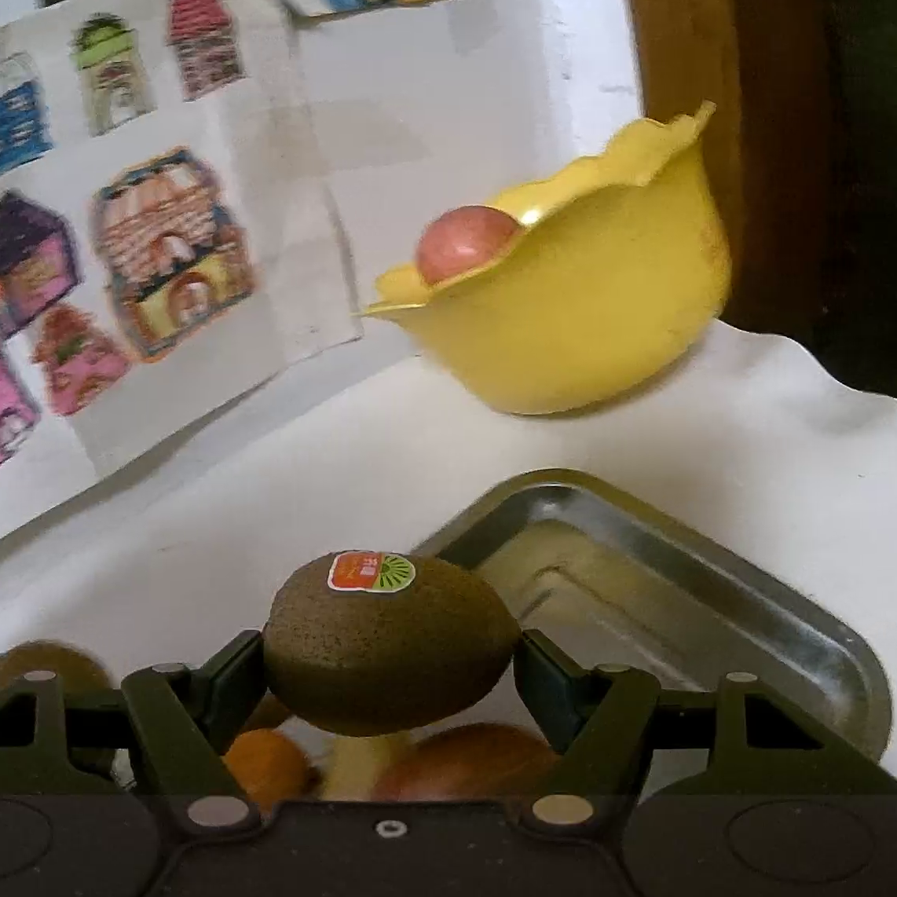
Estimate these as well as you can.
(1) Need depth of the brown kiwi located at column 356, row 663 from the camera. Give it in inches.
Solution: 4.0 in.
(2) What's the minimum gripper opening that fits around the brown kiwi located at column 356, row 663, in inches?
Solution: 1.4 in.
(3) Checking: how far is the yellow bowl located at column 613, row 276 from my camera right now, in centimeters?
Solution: 20.8 cm.
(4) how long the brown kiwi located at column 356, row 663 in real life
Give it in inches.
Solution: 1.9 in.
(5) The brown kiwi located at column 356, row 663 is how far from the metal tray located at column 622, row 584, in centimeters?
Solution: 16.1 cm.
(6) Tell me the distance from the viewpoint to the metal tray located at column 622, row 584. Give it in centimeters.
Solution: 22.6 cm.
